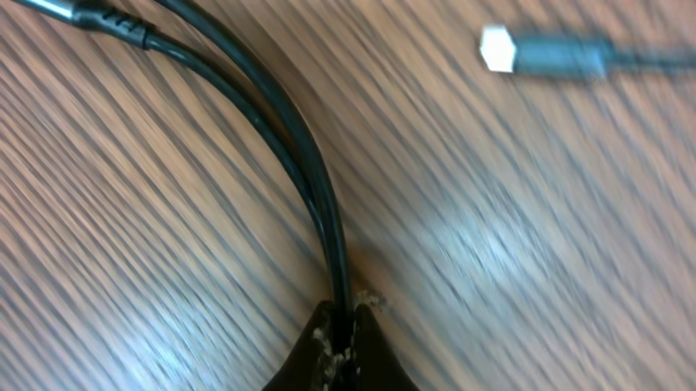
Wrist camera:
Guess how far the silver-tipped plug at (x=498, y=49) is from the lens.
Approx. 9.3 centimeters.
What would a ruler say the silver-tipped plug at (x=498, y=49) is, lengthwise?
Approx. 1.3 centimeters.
